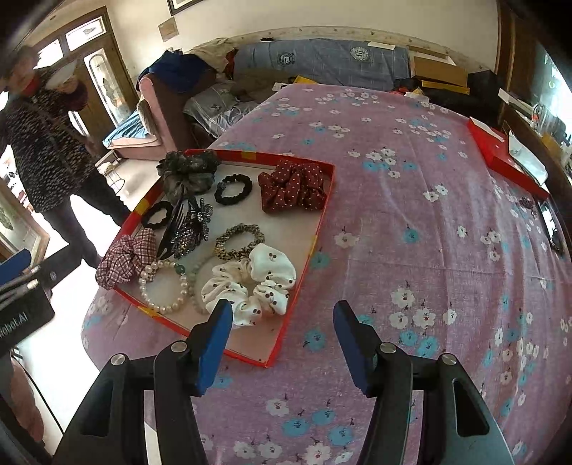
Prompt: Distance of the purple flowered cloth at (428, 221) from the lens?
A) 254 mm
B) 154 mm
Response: A) 254 mm

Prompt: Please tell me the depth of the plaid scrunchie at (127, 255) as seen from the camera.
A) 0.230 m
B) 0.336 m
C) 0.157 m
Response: A) 0.230 m

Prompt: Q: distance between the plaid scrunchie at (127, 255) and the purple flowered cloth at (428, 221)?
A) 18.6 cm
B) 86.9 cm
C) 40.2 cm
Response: C) 40.2 cm

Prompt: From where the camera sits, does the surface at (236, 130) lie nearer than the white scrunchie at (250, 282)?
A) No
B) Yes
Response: A) No

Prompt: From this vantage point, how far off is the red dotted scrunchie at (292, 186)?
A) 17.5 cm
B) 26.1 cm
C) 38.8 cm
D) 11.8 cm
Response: B) 26.1 cm

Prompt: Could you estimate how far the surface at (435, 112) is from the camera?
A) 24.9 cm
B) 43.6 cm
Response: B) 43.6 cm

